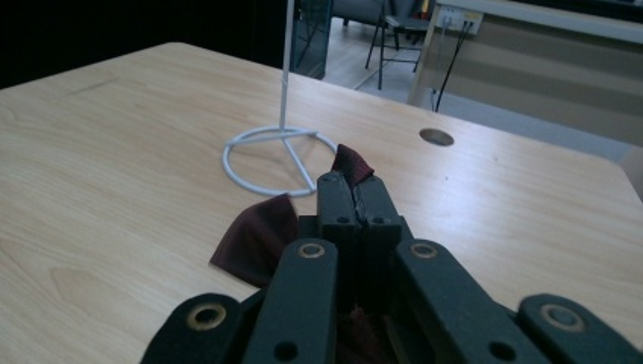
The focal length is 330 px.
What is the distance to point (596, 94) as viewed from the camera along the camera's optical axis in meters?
1.281

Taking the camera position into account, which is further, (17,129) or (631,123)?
(631,123)

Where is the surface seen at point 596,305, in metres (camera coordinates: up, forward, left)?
(-0.101, 0.266, -0.224)

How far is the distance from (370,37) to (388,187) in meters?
3.449

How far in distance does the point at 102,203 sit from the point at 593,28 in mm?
1550

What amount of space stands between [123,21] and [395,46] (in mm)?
2171

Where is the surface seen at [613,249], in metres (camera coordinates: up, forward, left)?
(-0.067, 0.320, -0.286)

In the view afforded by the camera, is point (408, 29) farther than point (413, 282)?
Yes

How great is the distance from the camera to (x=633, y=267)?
30.3 cm

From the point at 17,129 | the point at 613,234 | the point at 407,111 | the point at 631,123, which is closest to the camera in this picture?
the point at 613,234

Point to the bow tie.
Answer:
(258, 234)

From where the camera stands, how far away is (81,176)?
0.321 meters

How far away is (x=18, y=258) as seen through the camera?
9.58 inches

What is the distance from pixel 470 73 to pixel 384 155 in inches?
49.29

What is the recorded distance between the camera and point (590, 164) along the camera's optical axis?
451 mm

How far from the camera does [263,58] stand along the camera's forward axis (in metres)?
1.618

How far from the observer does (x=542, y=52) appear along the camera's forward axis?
4.183 feet

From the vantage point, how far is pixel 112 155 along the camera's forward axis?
13.87 inches
